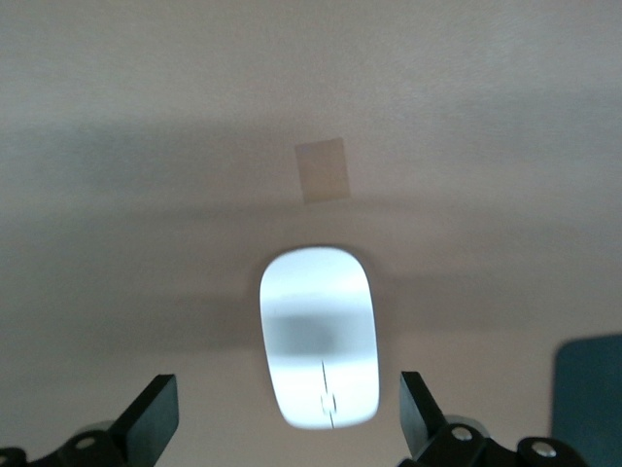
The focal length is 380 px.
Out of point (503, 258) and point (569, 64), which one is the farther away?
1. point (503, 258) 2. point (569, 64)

1

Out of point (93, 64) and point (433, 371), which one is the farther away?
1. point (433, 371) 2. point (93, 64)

1

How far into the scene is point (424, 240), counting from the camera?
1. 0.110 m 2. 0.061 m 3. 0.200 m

3

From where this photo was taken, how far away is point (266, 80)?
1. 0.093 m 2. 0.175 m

2

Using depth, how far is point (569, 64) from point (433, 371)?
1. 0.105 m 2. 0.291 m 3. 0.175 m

3

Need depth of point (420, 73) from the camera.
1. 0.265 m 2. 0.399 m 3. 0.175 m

3

